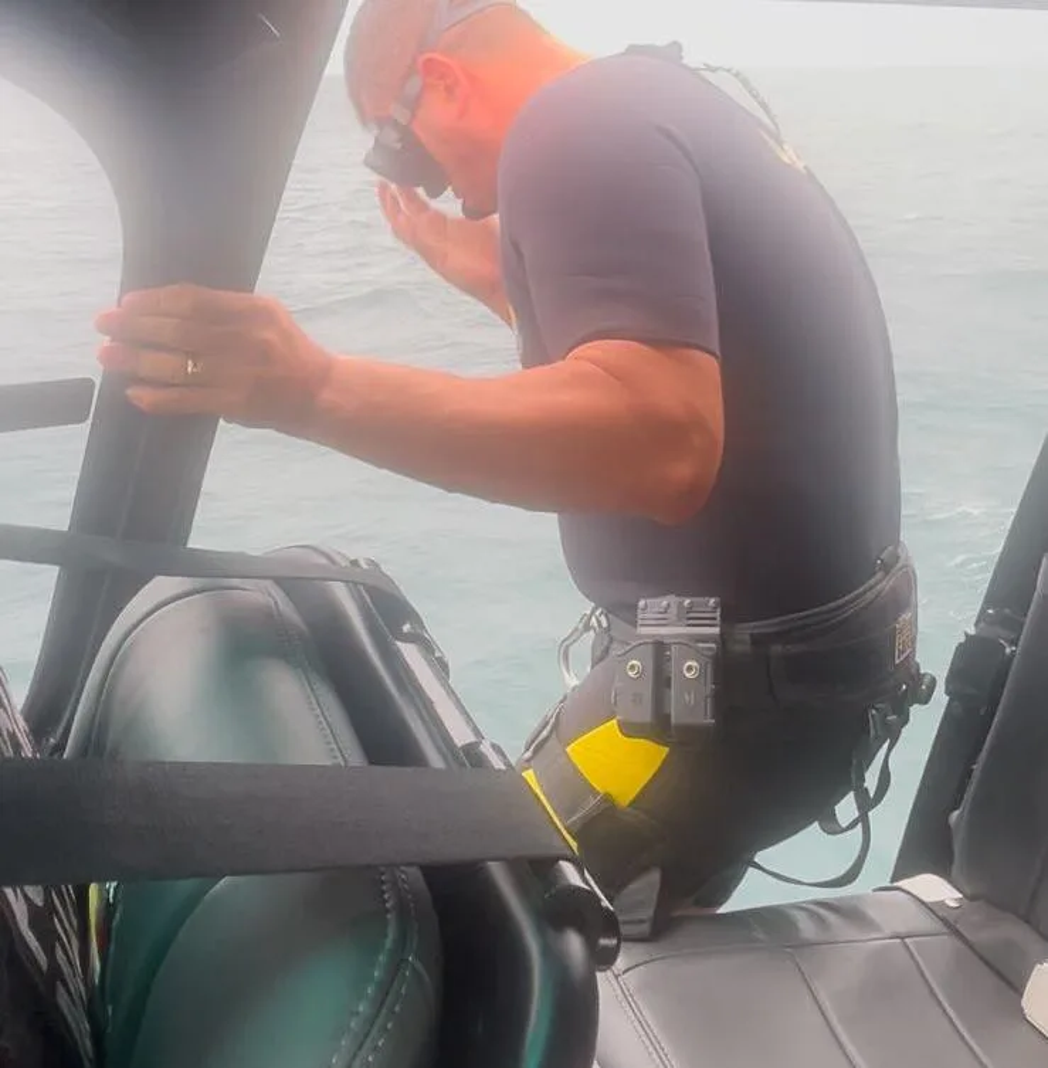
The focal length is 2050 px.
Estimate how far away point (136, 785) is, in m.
1.08
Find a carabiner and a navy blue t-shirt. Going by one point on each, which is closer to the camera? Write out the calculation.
Carabiner: at (575, 638), depth ~ 187.5 cm
Navy blue t-shirt: at (725, 288), depth ~ 155.4 cm
Compare the depths: 155.4 < 187.5
Closer: navy blue t-shirt
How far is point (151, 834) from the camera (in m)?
1.07
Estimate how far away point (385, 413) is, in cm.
143.8
